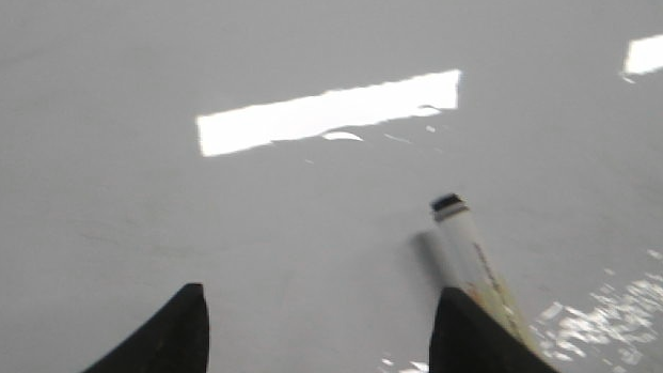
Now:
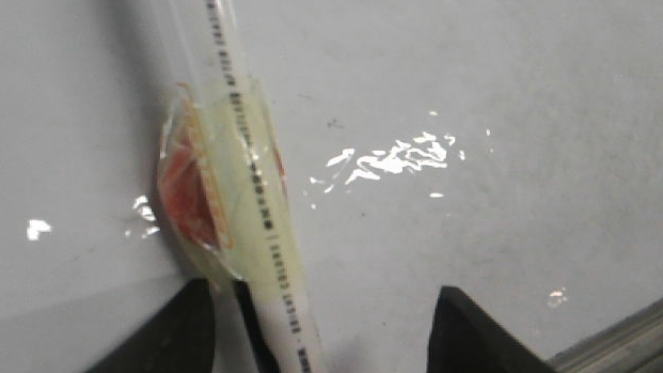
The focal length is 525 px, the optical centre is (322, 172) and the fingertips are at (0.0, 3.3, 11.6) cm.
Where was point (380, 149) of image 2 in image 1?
[576, 299]
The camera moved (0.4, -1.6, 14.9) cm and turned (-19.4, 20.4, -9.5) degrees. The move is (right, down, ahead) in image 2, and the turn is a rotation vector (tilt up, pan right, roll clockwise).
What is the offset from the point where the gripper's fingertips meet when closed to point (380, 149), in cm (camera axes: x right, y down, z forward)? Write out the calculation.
Same point in image 1: (576, 299)
Lens distortion: small, but the parallax is too slight for a reliable depth
Depth ~ 16.7 cm
Right of the camera = (x - centre x) * depth / focal length = (380 - 322) * 16.7 / 525 = 1.8 cm
Down from the camera = (y - centre y) * depth / focal length = (149 - 172) * 16.7 / 525 = -0.7 cm
Offset = (right, down, depth) - fingertips = (1.8, -0.7, 16.7) - (0.0, 3.3, 11.6) = (1.8, -4.0, 5.1) cm
Between the fingers? no
